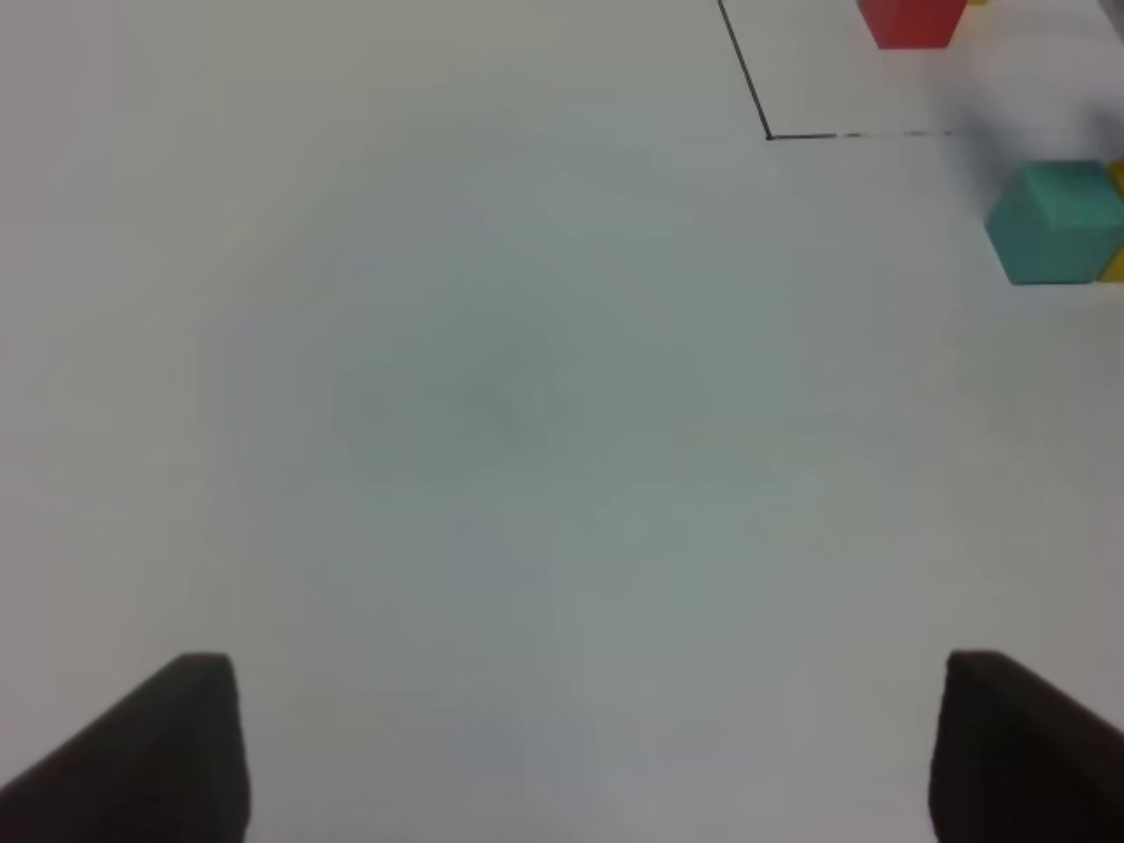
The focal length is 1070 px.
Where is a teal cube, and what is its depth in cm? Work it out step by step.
Pixel: (1056, 223)
Edges: (1055, 162), (1055, 283)
Apparent size = 283 - 162 = 121 px
True size: about 5.1 cm
Depth = focal length * true size / apparent size = 1070 * 5.1 / 121 = 45.1 cm
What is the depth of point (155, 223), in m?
0.459
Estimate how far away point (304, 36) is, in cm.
53.8
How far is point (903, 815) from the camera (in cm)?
33.0
